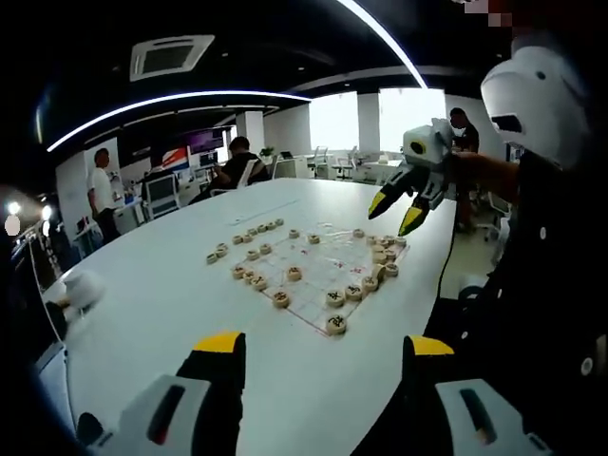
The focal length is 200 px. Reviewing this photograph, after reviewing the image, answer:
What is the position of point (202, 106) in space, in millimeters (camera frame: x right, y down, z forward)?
(-2829, -3371, 3394)

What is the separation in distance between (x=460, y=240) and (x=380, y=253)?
2240mm

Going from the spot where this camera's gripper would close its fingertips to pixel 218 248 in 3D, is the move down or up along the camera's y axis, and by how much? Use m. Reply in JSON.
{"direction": "up", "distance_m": 0.042}

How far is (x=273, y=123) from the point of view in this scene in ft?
17.593

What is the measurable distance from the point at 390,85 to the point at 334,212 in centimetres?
466.3

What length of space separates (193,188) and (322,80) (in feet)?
11.237

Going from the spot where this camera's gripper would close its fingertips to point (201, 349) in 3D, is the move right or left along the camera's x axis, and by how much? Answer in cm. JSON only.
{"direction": "left", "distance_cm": 5.5}

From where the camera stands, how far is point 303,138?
16.701 ft

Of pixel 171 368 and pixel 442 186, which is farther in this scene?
pixel 442 186

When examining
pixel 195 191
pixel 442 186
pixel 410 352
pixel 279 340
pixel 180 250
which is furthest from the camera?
pixel 195 191

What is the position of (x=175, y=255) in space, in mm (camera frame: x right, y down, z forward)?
(-385, 27, 437)

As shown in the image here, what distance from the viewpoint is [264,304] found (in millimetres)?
285

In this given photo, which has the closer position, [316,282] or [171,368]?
[171,368]

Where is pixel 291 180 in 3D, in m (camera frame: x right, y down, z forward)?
(-0.183, -0.432, 1.275)

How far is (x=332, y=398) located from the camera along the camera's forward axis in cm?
15.4

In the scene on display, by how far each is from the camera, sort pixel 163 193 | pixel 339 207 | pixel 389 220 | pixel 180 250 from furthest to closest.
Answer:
pixel 163 193 > pixel 339 207 > pixel 389 220 > pixel 180 250

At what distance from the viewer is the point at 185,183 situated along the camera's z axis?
7.756ft

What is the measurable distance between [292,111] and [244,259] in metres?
5.983

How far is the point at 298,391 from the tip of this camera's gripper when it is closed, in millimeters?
107

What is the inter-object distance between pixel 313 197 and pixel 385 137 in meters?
4.211

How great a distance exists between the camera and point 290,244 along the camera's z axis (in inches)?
17.93

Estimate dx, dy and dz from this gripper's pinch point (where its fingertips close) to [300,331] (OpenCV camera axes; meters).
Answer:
(-0.020, 0.059, 0.113)

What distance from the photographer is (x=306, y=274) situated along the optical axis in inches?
13.77

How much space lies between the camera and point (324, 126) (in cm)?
465.1

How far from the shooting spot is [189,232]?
57.4 cm

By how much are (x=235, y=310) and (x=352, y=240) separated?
0.295m

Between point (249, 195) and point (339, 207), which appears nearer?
point (339, 207)
